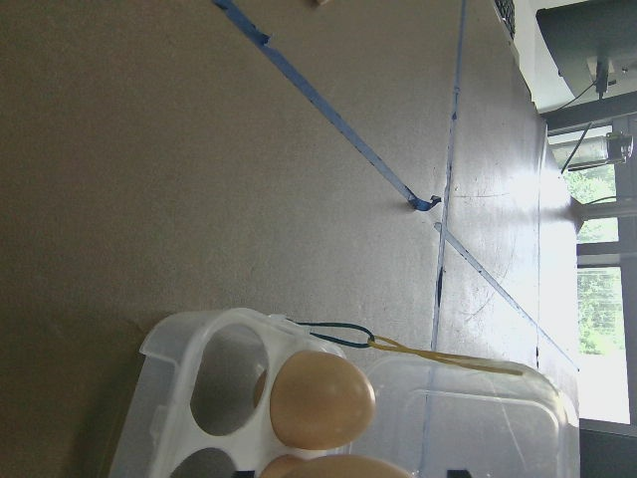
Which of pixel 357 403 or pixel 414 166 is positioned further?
pixel 414 166

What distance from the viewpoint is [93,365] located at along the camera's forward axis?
170 millimetres

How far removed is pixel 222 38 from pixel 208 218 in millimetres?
94

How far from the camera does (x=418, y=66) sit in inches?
17.32

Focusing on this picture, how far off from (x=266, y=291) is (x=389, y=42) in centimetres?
25.8

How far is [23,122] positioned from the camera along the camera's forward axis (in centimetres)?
15.7

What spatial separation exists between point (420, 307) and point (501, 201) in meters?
0.30

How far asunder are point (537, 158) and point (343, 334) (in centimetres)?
71.3

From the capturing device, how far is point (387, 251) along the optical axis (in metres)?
0.36

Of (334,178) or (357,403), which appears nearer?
(357,403)

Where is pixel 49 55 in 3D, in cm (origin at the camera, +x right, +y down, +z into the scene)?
(-9.7, -6.7, 16.6)

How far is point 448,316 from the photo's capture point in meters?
0.45

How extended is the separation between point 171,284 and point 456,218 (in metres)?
0.36

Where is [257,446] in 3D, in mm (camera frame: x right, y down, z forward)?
(-25, 85, 191)

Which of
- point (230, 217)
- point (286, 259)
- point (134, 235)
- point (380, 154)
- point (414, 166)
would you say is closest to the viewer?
point (134, 235)

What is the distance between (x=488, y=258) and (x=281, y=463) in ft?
1.45

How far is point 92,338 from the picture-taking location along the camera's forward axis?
0.561ft

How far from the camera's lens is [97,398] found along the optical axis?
171 mm

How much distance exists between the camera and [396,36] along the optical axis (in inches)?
15.90

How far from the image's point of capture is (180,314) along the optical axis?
196 mm

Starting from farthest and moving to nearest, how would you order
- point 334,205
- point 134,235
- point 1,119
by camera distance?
point 334,205, point 134,235, point 1,119

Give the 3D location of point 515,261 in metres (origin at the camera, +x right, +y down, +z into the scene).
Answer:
(0.284, 0.028, 0.671)

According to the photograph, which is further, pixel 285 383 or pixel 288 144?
pixel 288 144
